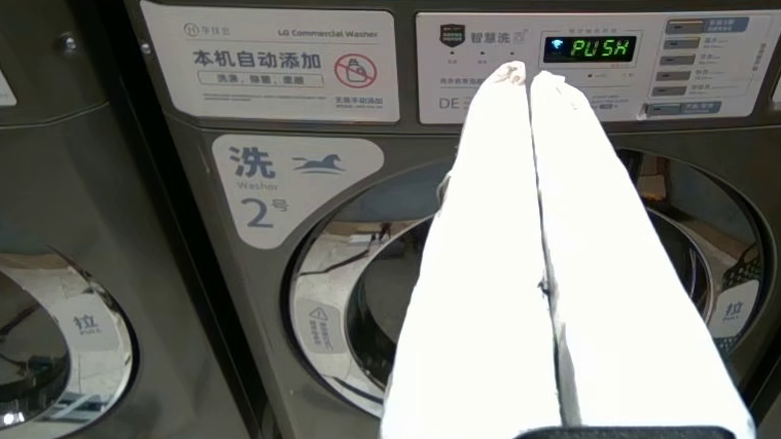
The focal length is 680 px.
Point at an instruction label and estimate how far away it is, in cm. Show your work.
Position in the image: (256, 64)
Edges: (158, 58), (396, 68)
Size in pixels = √((396 - 158)² + (68 - 58)²) = 238 px
Physical size ≈ 18.4 cm
Depth = focal length × physical size / size in pixels = 680 × 18.4 / 238 = 52.6 cm
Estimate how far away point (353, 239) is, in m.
0.665
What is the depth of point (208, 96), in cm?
53.7
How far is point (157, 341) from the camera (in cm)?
79.0
